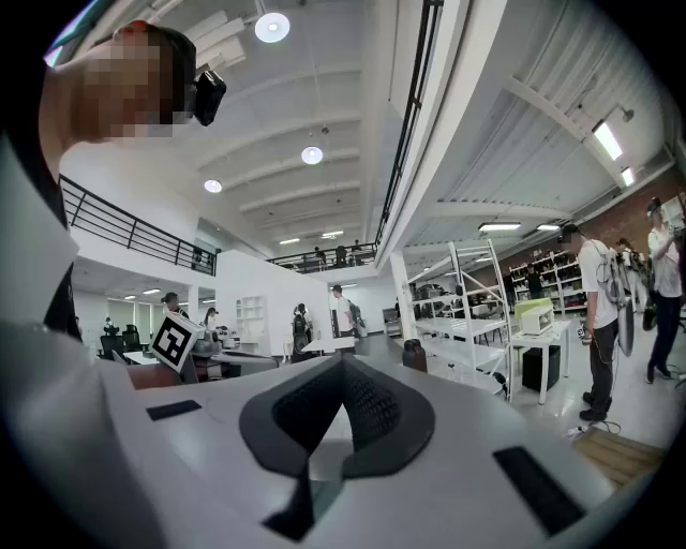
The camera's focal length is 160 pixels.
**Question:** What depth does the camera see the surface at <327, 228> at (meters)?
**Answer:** About 8.869 meters.

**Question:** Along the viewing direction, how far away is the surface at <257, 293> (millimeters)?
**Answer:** About 4537 millimeters.

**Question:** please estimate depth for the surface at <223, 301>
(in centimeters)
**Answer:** About 448.2 centimeters.

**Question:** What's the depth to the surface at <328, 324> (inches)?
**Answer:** About 171.3 inches.

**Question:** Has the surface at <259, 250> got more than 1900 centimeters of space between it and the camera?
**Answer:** No.

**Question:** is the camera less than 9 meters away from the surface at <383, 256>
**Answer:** Yes.

